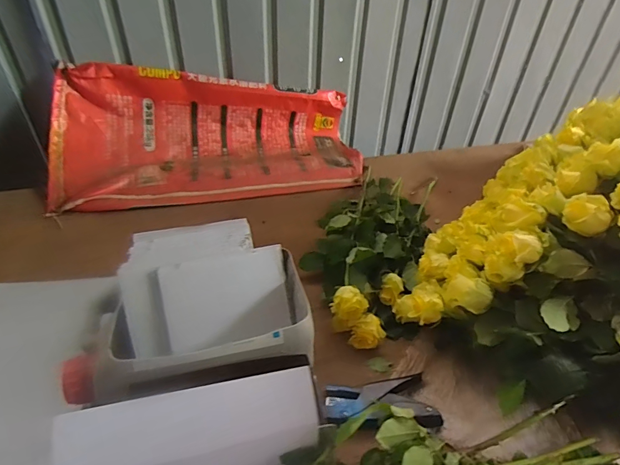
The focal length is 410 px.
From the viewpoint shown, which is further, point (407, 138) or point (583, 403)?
point (407, 138)

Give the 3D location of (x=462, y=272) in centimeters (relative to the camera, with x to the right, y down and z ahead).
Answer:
(21.9, 5.7, 57.1)

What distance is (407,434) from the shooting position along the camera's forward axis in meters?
0.428

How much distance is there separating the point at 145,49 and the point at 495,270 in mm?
877

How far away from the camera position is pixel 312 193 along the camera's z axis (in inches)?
36.36

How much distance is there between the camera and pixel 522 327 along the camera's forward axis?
1.683ft

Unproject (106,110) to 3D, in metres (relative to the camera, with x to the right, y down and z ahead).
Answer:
(-0.465, -0.281, 0.962)

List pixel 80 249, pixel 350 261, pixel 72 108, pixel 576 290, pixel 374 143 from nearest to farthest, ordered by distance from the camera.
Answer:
pixel 576 290 → pixel 350 261 → pixel 80 249 → pixel 72 108 → pixel 374 143

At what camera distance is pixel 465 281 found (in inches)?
21.48

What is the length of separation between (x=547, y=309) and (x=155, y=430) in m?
0.451

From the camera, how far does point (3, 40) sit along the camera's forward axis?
855 millimetres

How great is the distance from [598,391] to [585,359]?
0.058 meters

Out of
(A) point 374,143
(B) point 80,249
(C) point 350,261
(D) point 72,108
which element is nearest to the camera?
(C) point 350,261

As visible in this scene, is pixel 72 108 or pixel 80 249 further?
pixel 72 108

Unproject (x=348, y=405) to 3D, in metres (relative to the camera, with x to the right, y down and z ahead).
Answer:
(0.051, 0.227, 0.531)

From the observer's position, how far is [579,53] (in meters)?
1.305

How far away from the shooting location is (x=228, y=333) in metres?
0.521

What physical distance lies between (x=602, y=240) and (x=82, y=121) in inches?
39.66

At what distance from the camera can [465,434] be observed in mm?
523

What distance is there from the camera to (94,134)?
0.942 m

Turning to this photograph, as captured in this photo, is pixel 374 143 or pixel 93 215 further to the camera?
pixel 374 143

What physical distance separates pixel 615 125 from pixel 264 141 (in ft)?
2.608

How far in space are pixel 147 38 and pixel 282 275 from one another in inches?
27.41
